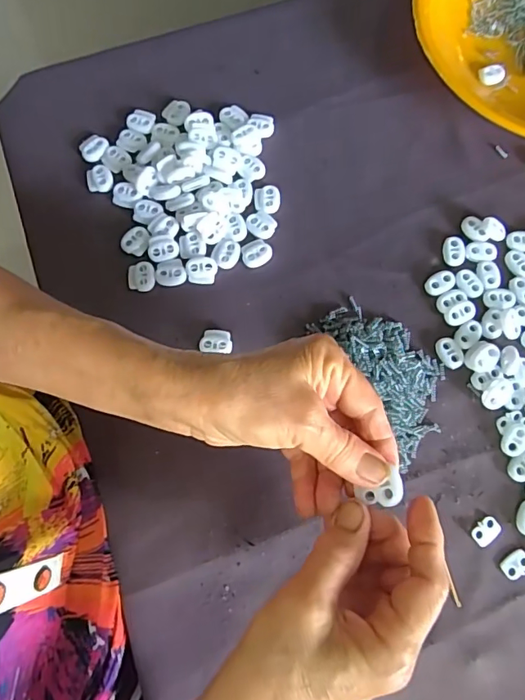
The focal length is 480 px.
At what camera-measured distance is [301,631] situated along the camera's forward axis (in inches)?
8.02

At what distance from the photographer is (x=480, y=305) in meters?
0.338

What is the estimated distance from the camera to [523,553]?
0.968ft

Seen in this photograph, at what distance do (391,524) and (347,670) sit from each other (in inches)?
2.82

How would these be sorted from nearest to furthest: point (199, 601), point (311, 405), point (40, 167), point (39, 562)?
point (311, 405) < point (39, 562) < point (199, 601) < point (40, 167)

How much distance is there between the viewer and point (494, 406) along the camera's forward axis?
31.4 centimetres

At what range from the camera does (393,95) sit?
392mm

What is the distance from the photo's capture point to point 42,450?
0.289 meters

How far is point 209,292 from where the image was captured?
0.355m

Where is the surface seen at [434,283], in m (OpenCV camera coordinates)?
(0.125, -0.048, 0.343)

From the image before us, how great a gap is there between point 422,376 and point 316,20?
31.7 centimetres

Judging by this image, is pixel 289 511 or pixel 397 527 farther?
pixel 289 511

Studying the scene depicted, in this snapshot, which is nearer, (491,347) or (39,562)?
(39,562)

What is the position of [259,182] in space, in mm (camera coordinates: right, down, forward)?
(-1, -128, 373)

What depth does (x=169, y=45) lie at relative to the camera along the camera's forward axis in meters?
0.417

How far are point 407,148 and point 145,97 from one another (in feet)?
0.703

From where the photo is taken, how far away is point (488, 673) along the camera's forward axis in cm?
28.0

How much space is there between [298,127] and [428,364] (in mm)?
217

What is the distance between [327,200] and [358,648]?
29.6 centimetres

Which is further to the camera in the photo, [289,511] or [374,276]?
[374,276]

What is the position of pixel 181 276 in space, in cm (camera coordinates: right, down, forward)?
(-5.7, -5.3, 35.4)

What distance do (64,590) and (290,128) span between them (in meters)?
0.356

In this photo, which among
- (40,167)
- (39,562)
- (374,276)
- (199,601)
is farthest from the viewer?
(40,167)
